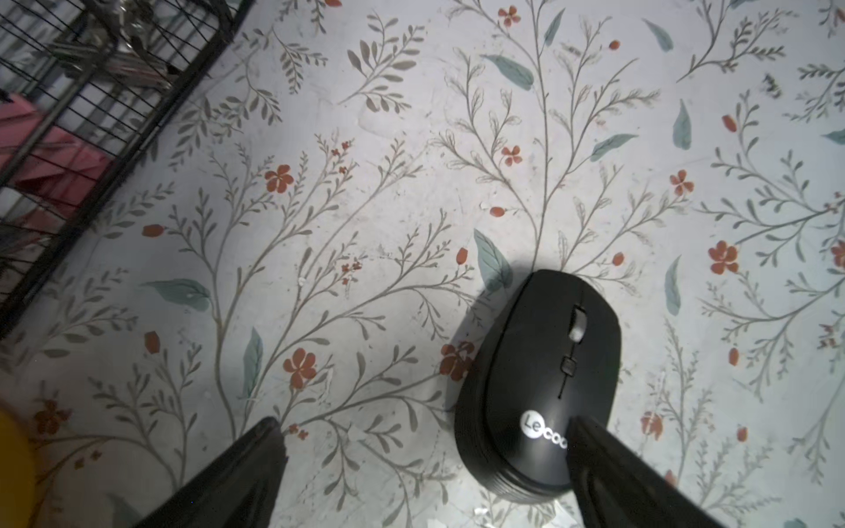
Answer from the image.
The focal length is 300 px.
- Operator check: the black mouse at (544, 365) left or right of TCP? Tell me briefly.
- Hmm, right.
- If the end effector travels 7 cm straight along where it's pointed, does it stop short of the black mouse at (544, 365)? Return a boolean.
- false
